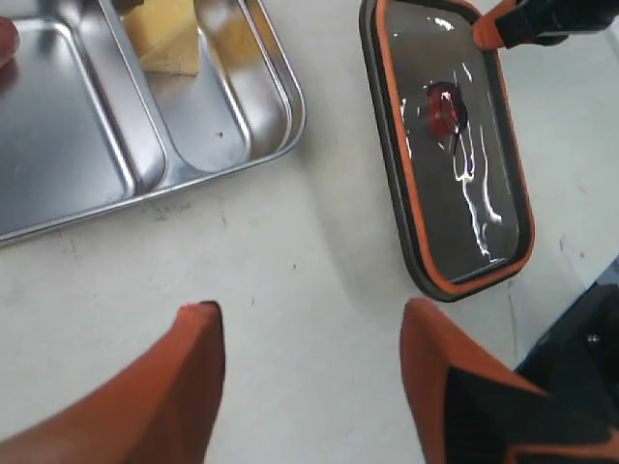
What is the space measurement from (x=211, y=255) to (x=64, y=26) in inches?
6.50

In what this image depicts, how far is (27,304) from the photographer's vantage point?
0.246m

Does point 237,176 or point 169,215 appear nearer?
point 169,215

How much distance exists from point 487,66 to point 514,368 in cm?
25.9

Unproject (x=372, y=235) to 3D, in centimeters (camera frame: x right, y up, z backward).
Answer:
(5.1, -1.9, -37.4)

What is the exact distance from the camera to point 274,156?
276mm

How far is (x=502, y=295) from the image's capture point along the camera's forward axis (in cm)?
42.9

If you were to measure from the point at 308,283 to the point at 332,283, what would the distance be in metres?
0.020

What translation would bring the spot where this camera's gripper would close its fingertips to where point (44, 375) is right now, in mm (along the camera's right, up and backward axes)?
(-134, -51, -121)

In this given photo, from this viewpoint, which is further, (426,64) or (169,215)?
(426,64)

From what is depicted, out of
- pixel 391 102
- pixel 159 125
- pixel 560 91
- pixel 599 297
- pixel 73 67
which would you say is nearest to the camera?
pixel 159 125

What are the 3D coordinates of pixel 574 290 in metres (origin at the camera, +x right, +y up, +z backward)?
(0.267, -0.080, -0.481)

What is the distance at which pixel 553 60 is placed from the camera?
23.73 inches

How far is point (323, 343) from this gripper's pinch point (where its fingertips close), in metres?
0.213

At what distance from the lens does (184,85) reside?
1.068 ft

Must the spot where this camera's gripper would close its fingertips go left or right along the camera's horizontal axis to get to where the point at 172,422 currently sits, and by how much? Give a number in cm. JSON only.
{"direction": "left", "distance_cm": 2.4}

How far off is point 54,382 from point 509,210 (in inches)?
13.85

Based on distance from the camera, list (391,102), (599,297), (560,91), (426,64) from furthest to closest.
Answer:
(560,91)
(599,297)
(426,64)
(391,102)

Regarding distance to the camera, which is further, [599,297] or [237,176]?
[599,297]

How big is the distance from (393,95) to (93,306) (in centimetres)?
22.8

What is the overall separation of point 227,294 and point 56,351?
0.318ft

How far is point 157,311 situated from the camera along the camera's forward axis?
0.276m

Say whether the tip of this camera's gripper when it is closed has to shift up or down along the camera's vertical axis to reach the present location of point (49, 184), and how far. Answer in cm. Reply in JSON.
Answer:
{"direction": "up", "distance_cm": 4.7}

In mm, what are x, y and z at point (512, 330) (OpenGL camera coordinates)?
(179, -105, -421)

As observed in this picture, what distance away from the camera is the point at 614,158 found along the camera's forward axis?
60.4 centimetres

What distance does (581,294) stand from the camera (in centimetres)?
48.4

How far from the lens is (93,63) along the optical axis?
0.957 ft
